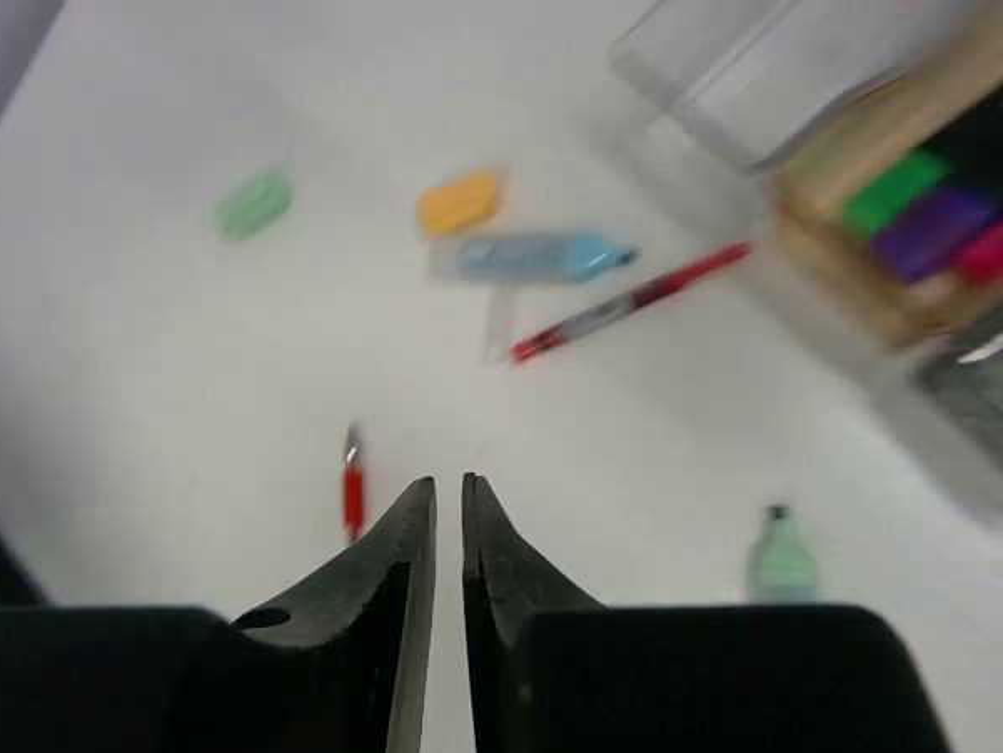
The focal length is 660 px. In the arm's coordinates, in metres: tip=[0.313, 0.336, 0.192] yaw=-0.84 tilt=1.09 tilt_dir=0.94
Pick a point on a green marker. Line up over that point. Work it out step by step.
Green marker: pixel (781, 560)
Where the gripper would land: (597, 504)
Gap right in the picture ~ 0.076 m
Gap up in the picture ~ -0.023 m
Picture right, in the arm's axes = (cos(yaw), sin(yaw)) = (cos(-0.84), sin(-0.84)) = (0.667, -0.745)
Picture up, in the arm's axes = (-sin(yaw), cos(yaw)) = (0.745, 0.667)
Move = gap right * picture right + gap up * picture up = 0.076 * (0.667, -0.745) + (-0.023) * (0.745, 0.667) = (0.034, -0.072) m
Goal = tip + move = (0.313, 0.336) + (0.034, -0.072) = (0.347, 0.264) m
Length of the move = sqrt(0.034**2 + (-0.072)**2) = 0.080 m
Already lined up (within 0.02 m)? 0.080 >= 0.02, so no
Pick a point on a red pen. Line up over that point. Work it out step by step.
Red pen: pixel (666, 284)
Where the gripper would land: (597, 504)
Gap right in the picture ~ 0.039 m
Gap up in the picture ~ 0.097 m
Picture right, in the arm's axes = (cos(yaw), sin(yaw)) = (cos(-0.84), sin(-0.84)) = (0.667, -0.745)
Picture up, in the arm's axes = (-sin(yaw), cos(yaw)) = (0.745, 0.667)
Move = gap right * picture right + gap up * picture up = 0.039 * (0.667, -0.745) + 0.097 * (0.745, 0.667) = (0.098, 0.036) m
Goal = tip + move = (0.313, 0.336) + (0.098, 0.036) = (0.411, 0.372) m
Length of the move = sqrt(0.098**2 + 0.036**2) = 0.104 m
Already lined up (within 0.02 m)? 0.104 >= 0.02, so no
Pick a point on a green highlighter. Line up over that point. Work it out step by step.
Green highlighter: pixel (259, 201)
Where the gripper would land: (597, 504)
Gap right in the picture ~ -0.182 m
Gap up in the picture ~ 0.176 m
Picture right, in the arm's axes = (cos(yaw), sin(yaw)) = (cos(-0.84), sin(-0.84)) = (0.667, -0.745)
Picture up, in the arm's axes = (-sin(yaw), cos(yaw)) = (0.745, 0.667)
Move = gap right * picture right + gap up * picture up = -0.182 * (0.667, -0.745) + 0.176 * (0.745, 0.667) = (0.010, 0.253) m
Goal = tip + move = (0.313, 0.336) + (0.010, 0.253) = (0.323, 0.589) m
Length of the move = sqrt(0.010**2 + 0.253**2) = 0.253 m
Already lined up (within 0.02 m)? 0.253 >= 0.02, so no
